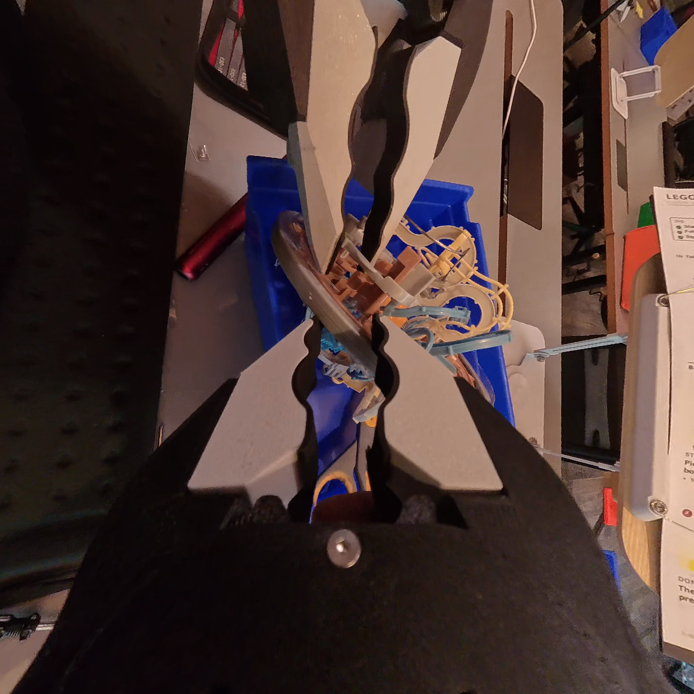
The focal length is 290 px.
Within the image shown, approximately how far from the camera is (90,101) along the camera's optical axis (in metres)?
0.208

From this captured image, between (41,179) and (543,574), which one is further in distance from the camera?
(41,179)

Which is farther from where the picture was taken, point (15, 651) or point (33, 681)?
point (15, 651)

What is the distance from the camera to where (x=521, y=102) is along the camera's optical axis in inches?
20.03

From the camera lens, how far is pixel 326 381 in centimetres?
29.9

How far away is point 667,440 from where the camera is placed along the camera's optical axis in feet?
0.838

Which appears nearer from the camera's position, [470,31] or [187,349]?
[470,31]

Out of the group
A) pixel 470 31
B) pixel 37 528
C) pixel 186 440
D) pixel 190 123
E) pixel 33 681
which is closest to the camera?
pixel 33 681

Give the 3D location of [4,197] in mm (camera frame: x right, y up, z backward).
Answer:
(-212, 93, -181)

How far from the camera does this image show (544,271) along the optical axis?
510 millimetres

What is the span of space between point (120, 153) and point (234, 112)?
0.385 ft

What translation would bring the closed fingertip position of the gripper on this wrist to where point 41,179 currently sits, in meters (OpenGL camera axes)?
(-0.202, 0.095, -0.039)

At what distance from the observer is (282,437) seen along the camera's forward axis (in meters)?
0.073

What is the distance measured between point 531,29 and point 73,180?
31.17 inches

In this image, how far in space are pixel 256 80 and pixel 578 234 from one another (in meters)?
3.056

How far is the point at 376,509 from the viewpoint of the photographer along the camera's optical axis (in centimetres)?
11.9

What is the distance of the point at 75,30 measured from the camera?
8.08 inches

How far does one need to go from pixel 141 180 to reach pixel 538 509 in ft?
0.992

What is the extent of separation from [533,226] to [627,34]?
2.285 metres

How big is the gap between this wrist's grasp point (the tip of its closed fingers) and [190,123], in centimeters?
25.4

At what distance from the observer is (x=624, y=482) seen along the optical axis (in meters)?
0.274

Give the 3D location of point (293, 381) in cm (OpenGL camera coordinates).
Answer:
(-1.7, -1.1, -9.2)

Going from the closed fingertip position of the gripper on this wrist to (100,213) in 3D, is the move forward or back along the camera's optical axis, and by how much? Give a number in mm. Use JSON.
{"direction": "forward", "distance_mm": 55}

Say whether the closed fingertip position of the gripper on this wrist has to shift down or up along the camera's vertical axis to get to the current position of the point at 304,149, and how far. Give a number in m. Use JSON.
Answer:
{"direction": "up", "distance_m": 0.064}

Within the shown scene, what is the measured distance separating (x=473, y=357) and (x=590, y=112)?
2.224 metres

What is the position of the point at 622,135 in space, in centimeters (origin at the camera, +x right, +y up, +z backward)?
(142.2, 109.2, -150.5)

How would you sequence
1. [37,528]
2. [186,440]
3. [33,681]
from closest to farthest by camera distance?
[33,681], [186,440], [37,528]
